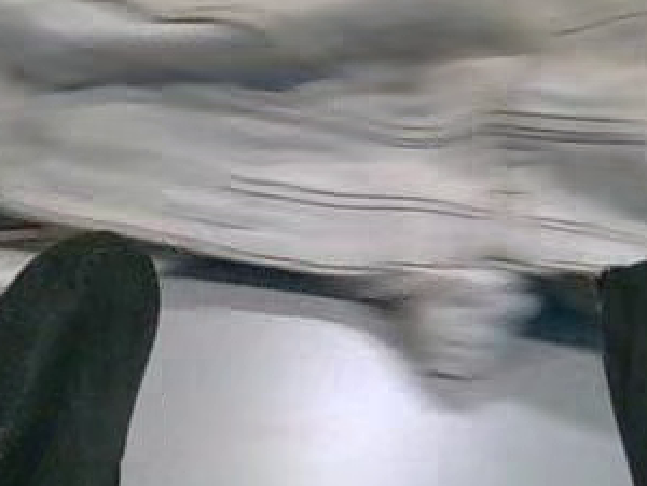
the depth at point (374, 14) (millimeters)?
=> 358 mm, roughly.
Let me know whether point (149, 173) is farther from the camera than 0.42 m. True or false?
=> false
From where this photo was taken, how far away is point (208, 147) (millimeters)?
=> Maybe 332 mm.
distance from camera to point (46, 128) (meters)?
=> Maybe 0.319 m.
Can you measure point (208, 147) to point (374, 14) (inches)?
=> roughly 3.6 in
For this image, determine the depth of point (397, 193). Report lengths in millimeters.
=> About 322 mm from the camera.
